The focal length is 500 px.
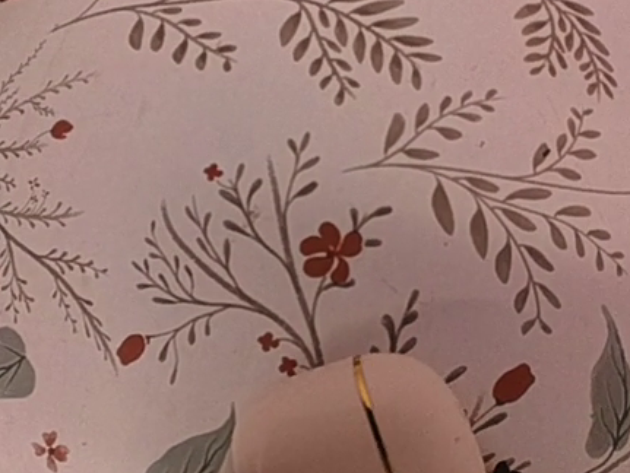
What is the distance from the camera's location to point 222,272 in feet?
0.351

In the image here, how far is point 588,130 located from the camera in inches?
3.95

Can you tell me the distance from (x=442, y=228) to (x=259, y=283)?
4.0 cm

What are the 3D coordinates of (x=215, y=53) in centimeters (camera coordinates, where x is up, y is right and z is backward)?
(4.5, -2.5, -11.6)

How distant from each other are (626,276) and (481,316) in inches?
1.37

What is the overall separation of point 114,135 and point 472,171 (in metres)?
0.086

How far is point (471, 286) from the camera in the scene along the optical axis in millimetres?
99

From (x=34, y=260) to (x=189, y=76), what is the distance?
61 millimetres

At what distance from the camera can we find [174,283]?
0.355 ft

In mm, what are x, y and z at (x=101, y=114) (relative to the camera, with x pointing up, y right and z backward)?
(31, -55, -118)

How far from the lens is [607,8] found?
104mm

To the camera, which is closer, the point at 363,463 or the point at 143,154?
the point at 363,463

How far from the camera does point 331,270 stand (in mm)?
104

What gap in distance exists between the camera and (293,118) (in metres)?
0.110

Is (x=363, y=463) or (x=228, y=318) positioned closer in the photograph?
(x=363, y=463)

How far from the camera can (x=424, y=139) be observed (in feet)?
0.346

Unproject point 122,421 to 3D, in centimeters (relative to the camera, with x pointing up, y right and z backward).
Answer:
(-4.3, -4.5, -10.5)

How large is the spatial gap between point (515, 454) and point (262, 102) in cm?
9.6

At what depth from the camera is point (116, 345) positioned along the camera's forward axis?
10.8 centimetres

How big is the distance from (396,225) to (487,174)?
0.90 inches
